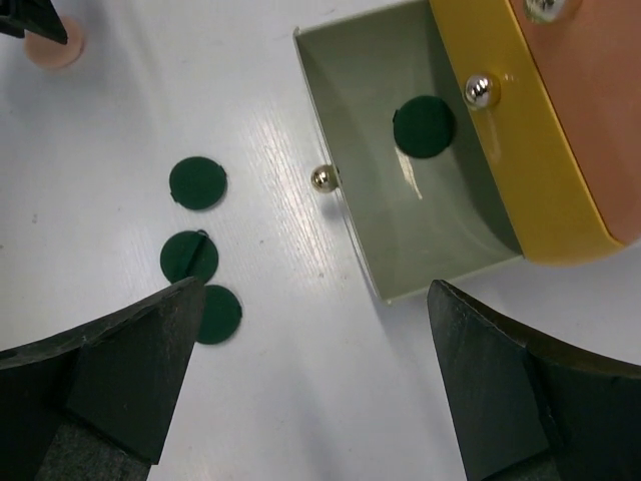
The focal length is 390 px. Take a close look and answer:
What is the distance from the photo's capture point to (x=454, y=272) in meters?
0.271

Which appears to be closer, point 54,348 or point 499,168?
point 54,348

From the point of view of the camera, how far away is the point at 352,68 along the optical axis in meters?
0.329

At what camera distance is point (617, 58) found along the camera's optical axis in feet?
0.507

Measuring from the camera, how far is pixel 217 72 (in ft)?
1.296

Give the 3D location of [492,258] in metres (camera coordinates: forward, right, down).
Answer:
(0.276, 0.115, 0.014)

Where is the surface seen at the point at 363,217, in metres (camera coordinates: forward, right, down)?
(0.344, 0.029, -0.017)

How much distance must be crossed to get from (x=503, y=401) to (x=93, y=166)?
41.4 centimetres

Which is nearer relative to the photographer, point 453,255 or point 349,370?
point 453,255

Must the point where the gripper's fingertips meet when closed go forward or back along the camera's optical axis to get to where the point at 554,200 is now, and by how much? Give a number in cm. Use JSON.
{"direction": "forward", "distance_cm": 6.3}

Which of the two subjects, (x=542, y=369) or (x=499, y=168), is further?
(x=499, y=168)

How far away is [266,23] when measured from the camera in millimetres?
403

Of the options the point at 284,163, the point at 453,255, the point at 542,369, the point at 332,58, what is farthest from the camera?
the point at 284,163

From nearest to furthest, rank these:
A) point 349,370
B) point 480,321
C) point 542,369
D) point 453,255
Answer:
point 542,369
point 480,321
point 453,255
point 349,370

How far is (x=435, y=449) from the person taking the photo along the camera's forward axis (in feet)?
1.077

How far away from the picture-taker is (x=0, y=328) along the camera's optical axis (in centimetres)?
35.8

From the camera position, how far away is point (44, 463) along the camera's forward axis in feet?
0.233

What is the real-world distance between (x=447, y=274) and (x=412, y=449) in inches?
6.47

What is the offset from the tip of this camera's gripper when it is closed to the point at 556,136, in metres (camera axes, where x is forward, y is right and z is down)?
(0.047, 0.120, -0.070)

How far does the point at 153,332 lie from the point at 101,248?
12.11 inches

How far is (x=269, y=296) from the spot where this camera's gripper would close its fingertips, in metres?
0.214

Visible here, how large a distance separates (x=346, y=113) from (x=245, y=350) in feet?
0.749

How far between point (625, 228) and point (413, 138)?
199mm

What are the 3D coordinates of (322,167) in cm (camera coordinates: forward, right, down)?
(31.1, -0.6, -5.5)

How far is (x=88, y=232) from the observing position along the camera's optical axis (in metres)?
0.370

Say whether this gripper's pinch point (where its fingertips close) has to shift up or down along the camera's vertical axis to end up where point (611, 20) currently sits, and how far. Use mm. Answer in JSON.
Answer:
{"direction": "up", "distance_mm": 104}

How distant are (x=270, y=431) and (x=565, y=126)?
311 millimetres
